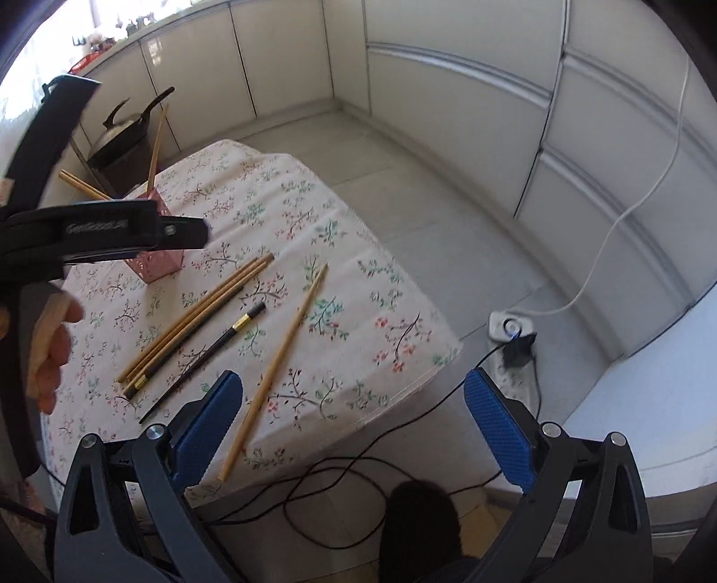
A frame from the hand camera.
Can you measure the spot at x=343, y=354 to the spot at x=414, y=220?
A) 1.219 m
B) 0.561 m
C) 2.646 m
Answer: B
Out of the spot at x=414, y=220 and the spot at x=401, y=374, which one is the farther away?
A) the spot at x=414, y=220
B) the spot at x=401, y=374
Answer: A
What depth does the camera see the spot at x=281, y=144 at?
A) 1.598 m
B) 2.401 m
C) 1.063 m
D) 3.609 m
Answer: C
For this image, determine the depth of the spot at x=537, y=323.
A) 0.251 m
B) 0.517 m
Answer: B
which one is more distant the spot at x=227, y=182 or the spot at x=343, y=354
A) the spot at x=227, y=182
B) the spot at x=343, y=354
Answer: A
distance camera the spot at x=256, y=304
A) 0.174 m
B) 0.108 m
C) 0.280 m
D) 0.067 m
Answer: C
